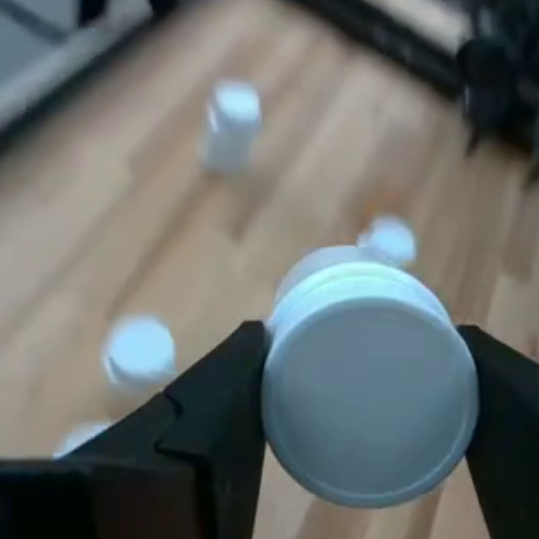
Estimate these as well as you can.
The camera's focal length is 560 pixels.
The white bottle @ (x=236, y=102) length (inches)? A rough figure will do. It's about 3 in long.
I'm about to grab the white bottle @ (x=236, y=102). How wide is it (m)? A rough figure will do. About 0.04 m.
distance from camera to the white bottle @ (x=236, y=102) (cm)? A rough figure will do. Looks like 44 cm.
